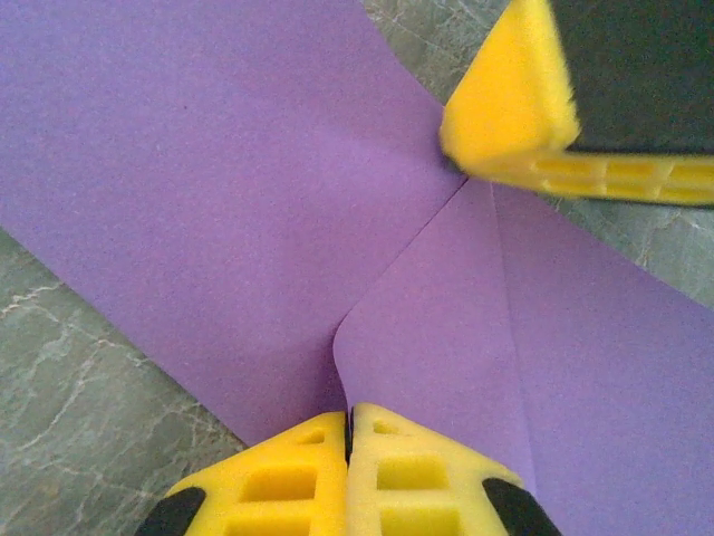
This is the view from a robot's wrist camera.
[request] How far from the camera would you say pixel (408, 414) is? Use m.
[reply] It's roughly 0.099 m from the lens.
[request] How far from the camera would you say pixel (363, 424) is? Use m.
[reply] It's roughly 0.081 m from the lens.
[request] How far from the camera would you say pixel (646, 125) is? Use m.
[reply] It's roughly 0.070 m from the lens.
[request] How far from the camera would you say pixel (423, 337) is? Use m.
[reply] It's roughly 0.104 m from the lens.
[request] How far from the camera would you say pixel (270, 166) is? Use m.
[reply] It's roughly 0.100 m from the lens.
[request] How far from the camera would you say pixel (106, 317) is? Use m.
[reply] It's roughly 0.086 m from the lens.
